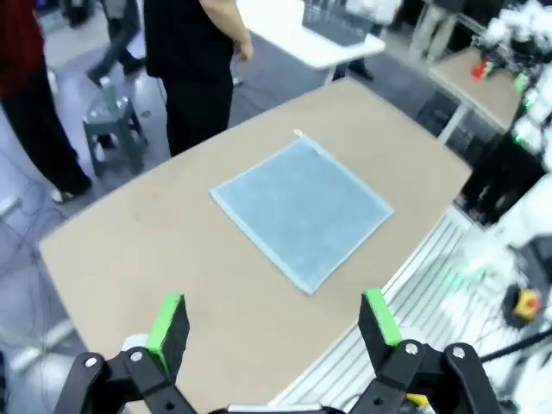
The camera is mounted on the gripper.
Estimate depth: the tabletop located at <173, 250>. 647 mm
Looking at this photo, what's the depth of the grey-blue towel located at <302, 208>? 752 mm
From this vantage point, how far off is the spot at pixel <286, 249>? 686 mm
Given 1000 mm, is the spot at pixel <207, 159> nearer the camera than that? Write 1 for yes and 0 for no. 1
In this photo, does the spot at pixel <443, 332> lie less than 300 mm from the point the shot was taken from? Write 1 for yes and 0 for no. 0
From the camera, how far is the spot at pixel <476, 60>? 1905 mm
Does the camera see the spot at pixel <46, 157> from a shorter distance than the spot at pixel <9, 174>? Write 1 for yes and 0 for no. 1
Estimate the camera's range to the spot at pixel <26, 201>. 1526 mm
